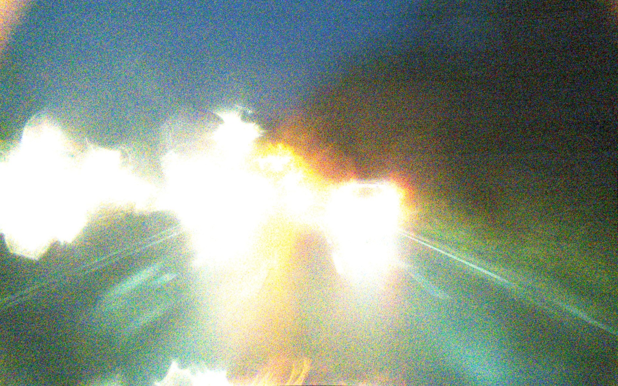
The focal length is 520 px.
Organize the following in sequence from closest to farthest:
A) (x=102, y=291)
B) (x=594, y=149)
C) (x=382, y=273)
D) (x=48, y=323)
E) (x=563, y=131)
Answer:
(x=48, y=323) → (x=102, y=291) → (x=382, y=273) → (x=594, y=149) → (x=563, y=131)

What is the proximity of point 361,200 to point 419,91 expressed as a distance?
23517mm

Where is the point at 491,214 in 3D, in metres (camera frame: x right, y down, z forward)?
(7.06, 0.94, 20.70)

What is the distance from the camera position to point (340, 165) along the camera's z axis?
1626 centimetres

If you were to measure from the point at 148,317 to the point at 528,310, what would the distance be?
502 cm

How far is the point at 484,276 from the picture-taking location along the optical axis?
9.94 metres

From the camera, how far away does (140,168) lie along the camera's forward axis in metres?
51.9

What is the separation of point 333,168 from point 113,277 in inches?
325

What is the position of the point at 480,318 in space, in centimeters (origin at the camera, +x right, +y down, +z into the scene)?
(210, 155, 657)

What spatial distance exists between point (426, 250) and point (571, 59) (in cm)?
735

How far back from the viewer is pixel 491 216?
20.4 metres

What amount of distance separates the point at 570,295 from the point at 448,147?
1065 inches

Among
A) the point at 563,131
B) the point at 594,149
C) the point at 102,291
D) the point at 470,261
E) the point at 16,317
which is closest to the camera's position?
the point at 16,317

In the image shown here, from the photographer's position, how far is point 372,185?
16374mm

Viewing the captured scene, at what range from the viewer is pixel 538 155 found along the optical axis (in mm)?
20596

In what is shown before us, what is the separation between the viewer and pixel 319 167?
53.1 ft

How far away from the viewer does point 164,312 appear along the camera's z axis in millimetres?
6996

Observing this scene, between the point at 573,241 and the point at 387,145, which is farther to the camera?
the point at 387,145

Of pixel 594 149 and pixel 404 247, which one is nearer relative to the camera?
pixel 404 247

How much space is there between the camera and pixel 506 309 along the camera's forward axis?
23.3 feet

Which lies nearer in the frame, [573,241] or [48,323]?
[48,323]

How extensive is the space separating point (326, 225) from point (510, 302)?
9.05 m

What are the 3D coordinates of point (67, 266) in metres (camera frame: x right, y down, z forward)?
(-5.18, 1.54, 10.93)
